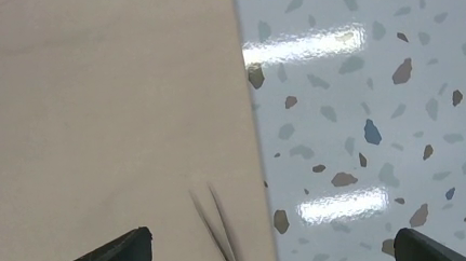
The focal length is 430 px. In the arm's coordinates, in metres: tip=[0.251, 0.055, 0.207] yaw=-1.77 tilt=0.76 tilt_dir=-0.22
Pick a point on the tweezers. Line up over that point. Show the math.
Tweezers: at (228, 251)
Going straight down, the gripper lands at: (269, 182)
Gap right in the image ≈ -0.033 m
Gap up in the image ≈ -0.058 m
Image right, in the arm's axes = (cos(yaw), sin(yaw)) = (cos(-1.77), sin(-1.77)) = (-0.198, -0.980)
Image up, in the arm's axes = (-sin(yaw), cos(yaw)) = (0.980, -0.198)
Move = gap right · image right + gap up · image up = -0.033 · (-0.198, -0.980) + (-0.058) · (0.980, -0.198) = (-0.050, 0.044) m
Target = tip + move = (0.251, 0.055) + (-0.050, 0.044) = (0.201, 0.099) m
Distance to move = √((-0.050)² + 0.044²) = 0.067 m
Lined up before moving (within 0.02 m)? 0.067 ≥ 0.02, so no
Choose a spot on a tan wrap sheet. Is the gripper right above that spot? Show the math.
Tan wrap sheet: at (87, 98)
Going straight down, the gripper lands at: (269, 182)
Gap right in the image ≈ -0.140 m
Gap up in the image ≈ 0.066 m
Image right, in the arm's axes = (cos(yaw), sin(yaw)) = (cos(-1.77), sin(-1.77)) = (-0.198, -0.980)
Image up, in the arm's axes = (-sin(yaw), cos(yaw)) = (0.980, -0.198)
Move = gap right · image right + gap up · image up = -0.140 · (-0.198, -0.980) + 0.066 · (0.980, -0.198) = (0.092, 0.124) m
Target = tip + move = (0.251, 0.055) + (0.092, 0.124) = (0.343, 0.179) m
Distance to move = √(0.092² + 0.124²) = 0.154 m
Lined up (within 0.02 m)? 0.154 ≥ 0.02, so no
